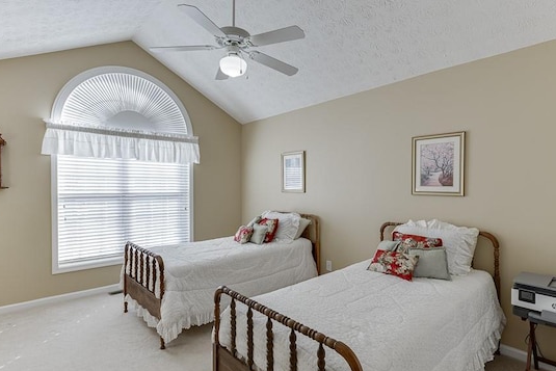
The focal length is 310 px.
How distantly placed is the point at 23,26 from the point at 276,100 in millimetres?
2913

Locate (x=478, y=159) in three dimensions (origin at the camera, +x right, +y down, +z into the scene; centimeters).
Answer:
(188, -24, 286)

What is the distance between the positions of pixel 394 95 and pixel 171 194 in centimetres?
364

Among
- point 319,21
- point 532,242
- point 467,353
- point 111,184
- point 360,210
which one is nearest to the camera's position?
point 467,353

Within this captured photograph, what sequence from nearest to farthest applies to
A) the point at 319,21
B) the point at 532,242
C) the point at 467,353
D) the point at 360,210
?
1. the point at 467,353
2. the point at 532,242
3. the point at 319,21
4. the point at 360,210

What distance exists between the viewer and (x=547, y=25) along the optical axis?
2.37 m

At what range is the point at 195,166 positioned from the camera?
17.2 feet

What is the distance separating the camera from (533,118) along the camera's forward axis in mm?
2556

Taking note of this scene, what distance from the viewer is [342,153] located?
13.3ft

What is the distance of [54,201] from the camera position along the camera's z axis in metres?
4.06

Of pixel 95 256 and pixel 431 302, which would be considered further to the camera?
pixel 95 256

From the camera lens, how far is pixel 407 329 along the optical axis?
1.72 m

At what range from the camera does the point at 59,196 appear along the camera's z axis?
4.11 m

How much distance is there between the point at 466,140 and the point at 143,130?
13.9 ft

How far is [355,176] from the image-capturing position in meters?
3.89

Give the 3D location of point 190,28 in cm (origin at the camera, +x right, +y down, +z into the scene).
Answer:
(-107, -192, 385)

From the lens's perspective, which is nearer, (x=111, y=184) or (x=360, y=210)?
(x=360, y=210)

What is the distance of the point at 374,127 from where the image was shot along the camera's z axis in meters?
3.69

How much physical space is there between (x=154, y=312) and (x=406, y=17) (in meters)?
3.59

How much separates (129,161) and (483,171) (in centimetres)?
453

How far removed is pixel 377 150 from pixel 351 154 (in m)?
0.37

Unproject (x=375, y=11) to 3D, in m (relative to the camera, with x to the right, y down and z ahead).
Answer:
(0.87, -1.54, 2.74)

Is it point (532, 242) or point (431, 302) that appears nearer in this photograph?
point (431, 302)
